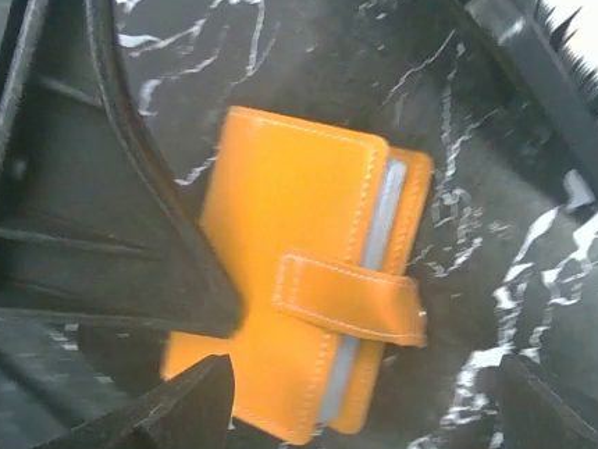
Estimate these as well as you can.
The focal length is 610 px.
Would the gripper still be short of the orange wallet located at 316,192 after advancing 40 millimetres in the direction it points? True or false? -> True
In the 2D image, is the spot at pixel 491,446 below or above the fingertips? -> Below
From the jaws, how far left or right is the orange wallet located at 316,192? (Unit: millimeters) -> left 15
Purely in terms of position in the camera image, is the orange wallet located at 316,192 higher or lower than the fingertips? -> Higher
